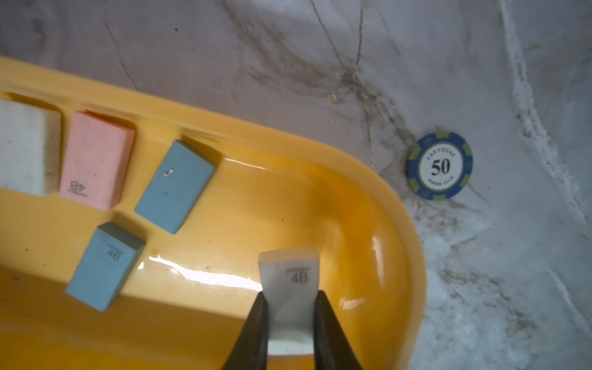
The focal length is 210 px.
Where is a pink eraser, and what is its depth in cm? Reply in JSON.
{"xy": [96, 160], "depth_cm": 10.7}
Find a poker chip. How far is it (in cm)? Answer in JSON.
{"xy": [439, 166], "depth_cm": 12.6}
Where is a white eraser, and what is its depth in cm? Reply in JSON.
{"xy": [288, 275], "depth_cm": 8.6}
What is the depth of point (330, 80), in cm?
11.8
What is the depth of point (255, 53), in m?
0.115
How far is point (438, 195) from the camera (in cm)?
12.8
